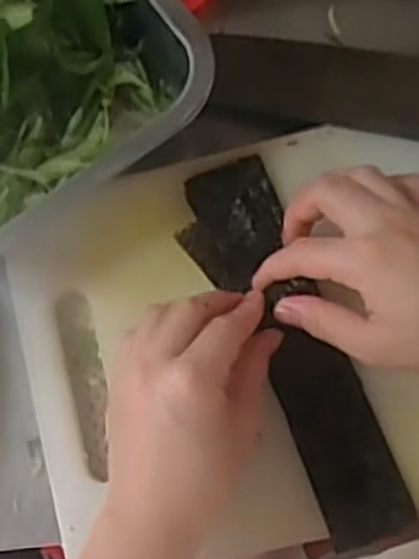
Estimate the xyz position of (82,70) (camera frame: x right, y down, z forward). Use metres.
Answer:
(-0.070, -0.111, 0.474)

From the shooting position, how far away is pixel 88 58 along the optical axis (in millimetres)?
474

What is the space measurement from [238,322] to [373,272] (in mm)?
68

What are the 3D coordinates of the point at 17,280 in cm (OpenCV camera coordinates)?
(-10.6, 0.1, 46.3)

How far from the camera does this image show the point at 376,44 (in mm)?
504

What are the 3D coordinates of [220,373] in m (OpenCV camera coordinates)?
(0.005, 0.044, 0.387)

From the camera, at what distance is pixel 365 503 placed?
421mm

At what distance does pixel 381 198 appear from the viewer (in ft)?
1.386

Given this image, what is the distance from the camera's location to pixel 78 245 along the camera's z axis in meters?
0.468

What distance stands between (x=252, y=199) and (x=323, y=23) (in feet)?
0.386

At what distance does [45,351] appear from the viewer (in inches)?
18.09

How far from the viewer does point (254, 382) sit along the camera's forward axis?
0.423m

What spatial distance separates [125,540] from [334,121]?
0.828 ft

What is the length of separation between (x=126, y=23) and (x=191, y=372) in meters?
0.217

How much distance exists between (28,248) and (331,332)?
0.561ft

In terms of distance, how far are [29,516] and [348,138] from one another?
0.269 meters

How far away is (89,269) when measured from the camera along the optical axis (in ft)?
1.529

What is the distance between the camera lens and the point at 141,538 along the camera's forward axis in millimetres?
372
